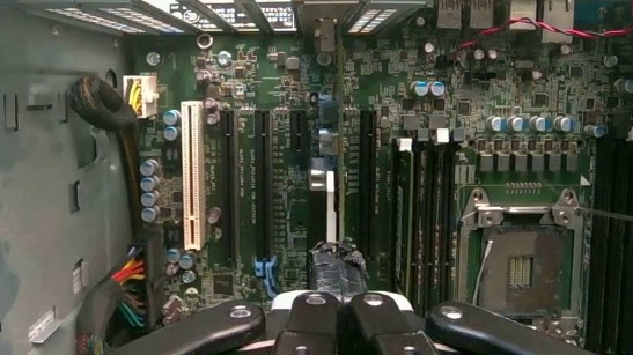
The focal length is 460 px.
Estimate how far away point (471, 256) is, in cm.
27.7
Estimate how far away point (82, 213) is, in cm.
22.1
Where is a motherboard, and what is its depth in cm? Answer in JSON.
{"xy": [403, 147], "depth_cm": 25.2}
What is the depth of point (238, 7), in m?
0.177
